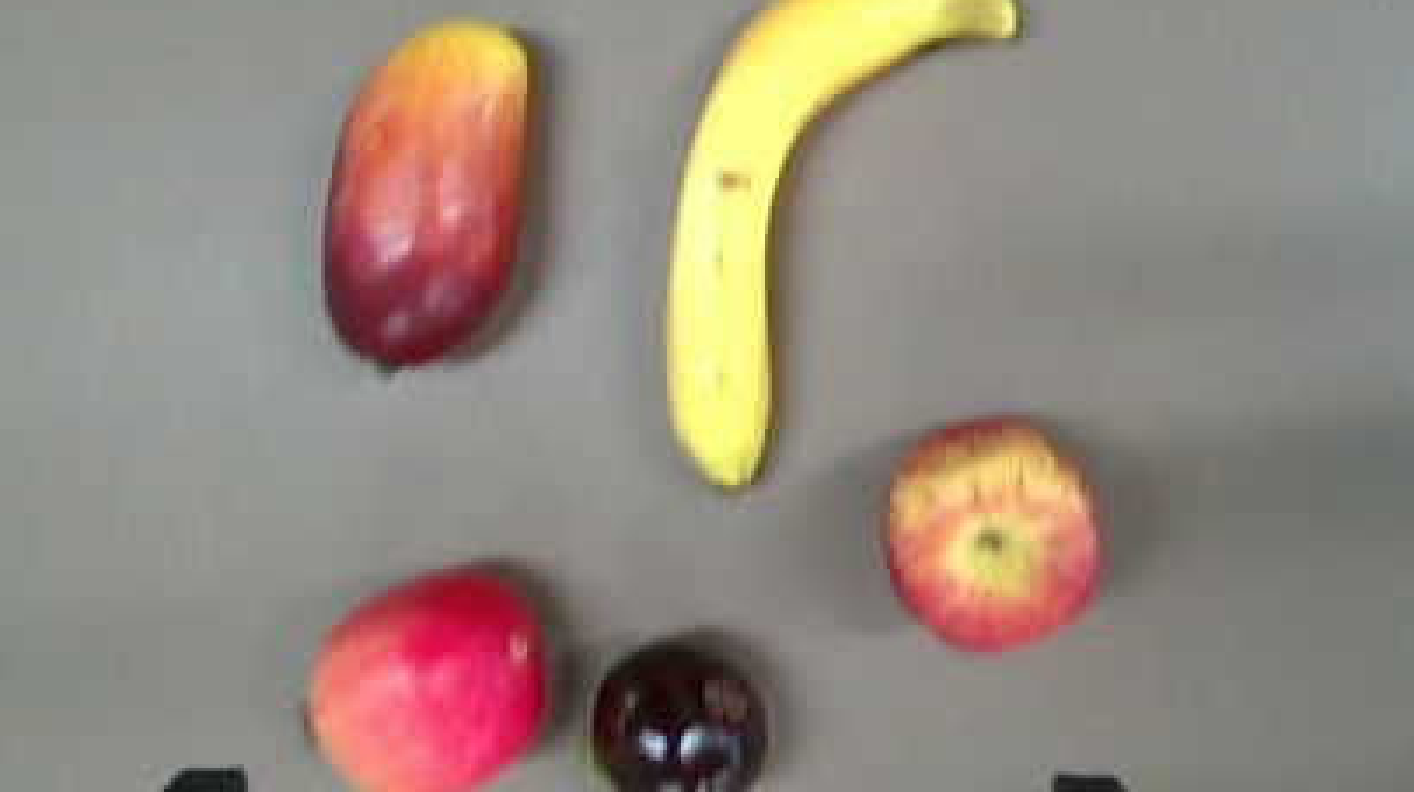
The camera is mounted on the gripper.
When a scanner sweeps this picture from top to bottom, does it reach the red-yellow fruit located at (424, 193) later than the apple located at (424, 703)? No
Suppose the picture is mirrored left-to-right. Is the banana then to the right or left of the apple? Left
If a hook dragged the apple horizontally until it reached the nearer side edge of the picture, would it move right or left? Left
If the hand sits mid-frame, which side of it, left or right, has less room to spare because of the red-yellow fruit located at (424, 193)? Left
Suppose each object is pasted where the other one was. Is the banana now to the left or right of the red-yellow fruit located at (424, 193)? Left
